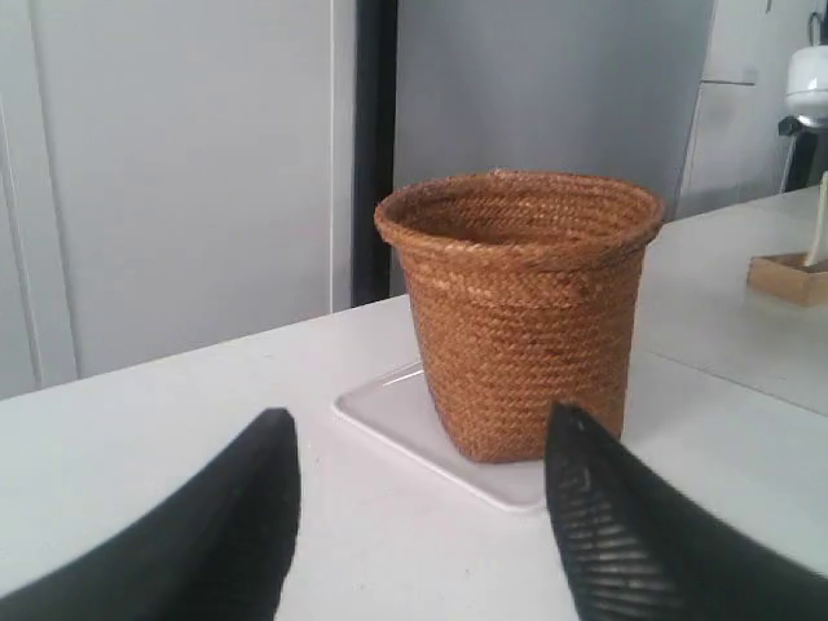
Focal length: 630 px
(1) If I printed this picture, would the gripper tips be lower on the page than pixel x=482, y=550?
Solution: no
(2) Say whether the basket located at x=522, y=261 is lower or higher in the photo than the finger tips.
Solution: higher
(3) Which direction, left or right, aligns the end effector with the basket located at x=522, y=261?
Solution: right
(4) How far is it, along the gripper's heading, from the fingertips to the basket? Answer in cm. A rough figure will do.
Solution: about 35 cm
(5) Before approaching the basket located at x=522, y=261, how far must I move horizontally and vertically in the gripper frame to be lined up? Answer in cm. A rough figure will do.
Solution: 8 cm to the right and 8 cm down
